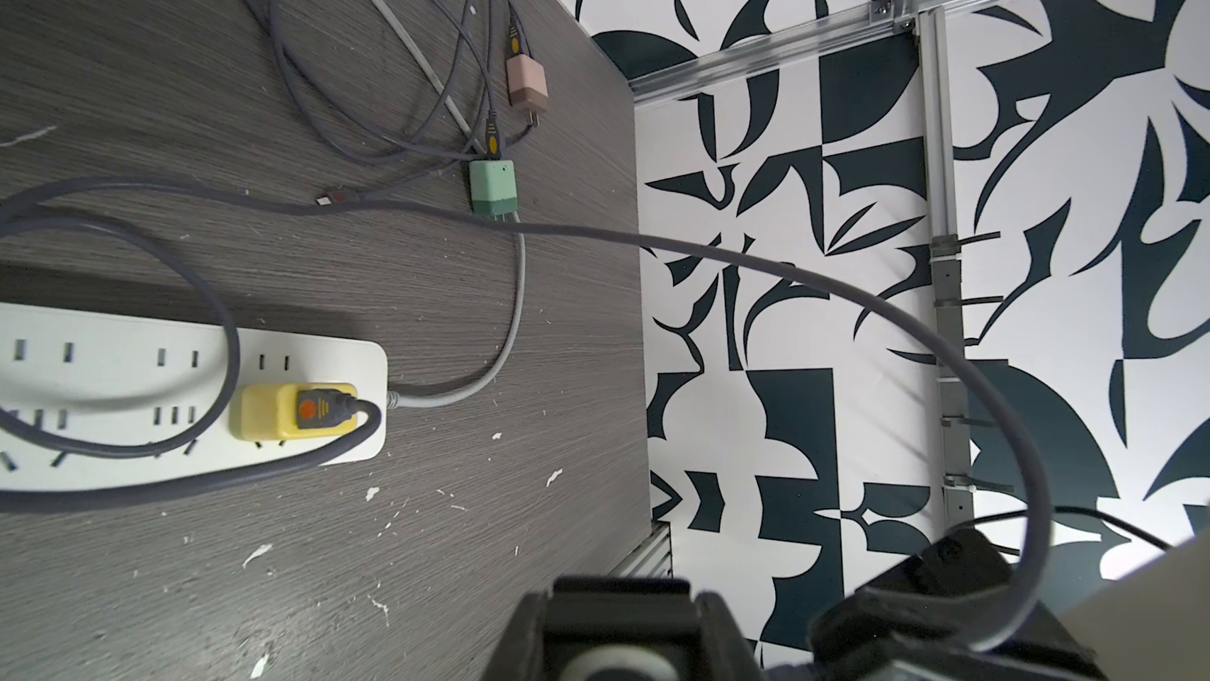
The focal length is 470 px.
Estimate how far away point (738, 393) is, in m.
0.810
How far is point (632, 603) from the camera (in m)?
0.080
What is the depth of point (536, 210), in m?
0.543
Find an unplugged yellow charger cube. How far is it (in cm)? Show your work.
Location: (290, 410)
Endpoints: (296, 383), (298, 438)
Apparent size = sqrt((298 - 296)**2 + (438 - 383)**2) = 55 px
Physical size ~ 2.4 cm
Distance = focal length * physical size / apparent size = 470 * 2.4 / 55 = 20.5 cm
